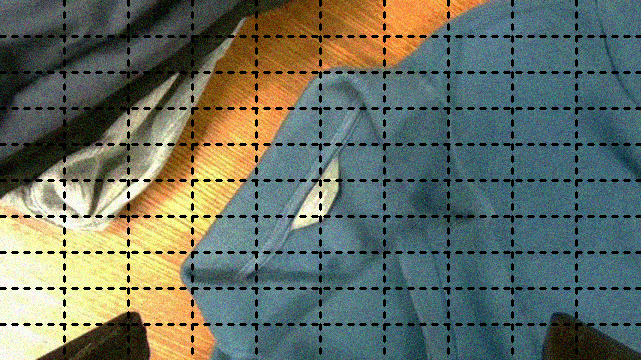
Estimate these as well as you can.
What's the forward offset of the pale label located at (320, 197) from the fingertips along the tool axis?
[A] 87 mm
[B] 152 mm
B
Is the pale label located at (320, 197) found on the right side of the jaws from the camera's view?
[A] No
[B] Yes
A
